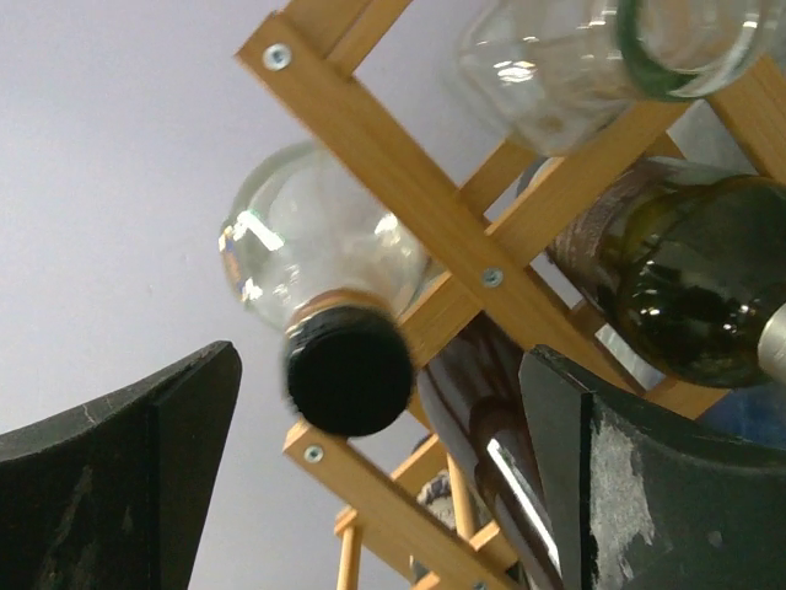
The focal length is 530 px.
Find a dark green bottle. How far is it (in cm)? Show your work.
Position in the image: (719, 283)
Opposite edges: (626, 344), (784, 185)
Size in pixels = √((784 − 626)² + (344 − 185)²) = 224 px
Actual size ≈ 7.0 cm
Distance from the camera = focal length × actual size ÷ size in pixels = 530 × 7.0 ÷ 224 = 16.6 cm
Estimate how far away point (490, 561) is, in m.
0.248
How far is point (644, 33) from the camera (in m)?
0.097
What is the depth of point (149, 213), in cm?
54.7
